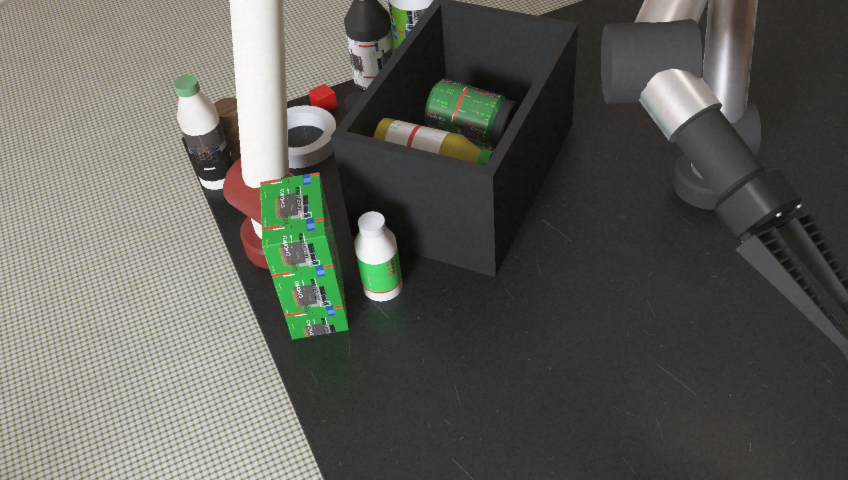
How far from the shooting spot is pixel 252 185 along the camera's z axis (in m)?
1.019

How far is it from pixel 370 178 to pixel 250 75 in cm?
18.7

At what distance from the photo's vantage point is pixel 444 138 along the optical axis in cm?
102.1

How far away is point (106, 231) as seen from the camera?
2115 millimetres

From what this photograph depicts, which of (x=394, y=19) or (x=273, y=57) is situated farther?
(x=394, y=19)

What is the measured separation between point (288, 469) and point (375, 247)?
2.670 ft

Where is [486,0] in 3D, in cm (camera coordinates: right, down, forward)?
(19.1, -73.4, 265.8)

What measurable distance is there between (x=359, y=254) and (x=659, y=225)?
0.385 m

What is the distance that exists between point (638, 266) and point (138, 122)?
5.697ft

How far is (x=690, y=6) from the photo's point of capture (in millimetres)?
771

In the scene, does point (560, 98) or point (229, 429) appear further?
point (229, 429)

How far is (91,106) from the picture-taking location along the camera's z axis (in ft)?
8.060

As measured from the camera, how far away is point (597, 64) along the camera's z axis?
1.324 meters

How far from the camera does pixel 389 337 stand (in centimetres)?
101.1

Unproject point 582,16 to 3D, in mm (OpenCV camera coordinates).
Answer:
(258, -363, 1411)

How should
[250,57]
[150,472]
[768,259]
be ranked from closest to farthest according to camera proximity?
[768,259] → [250,57] → [150,472]

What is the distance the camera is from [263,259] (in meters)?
1.079
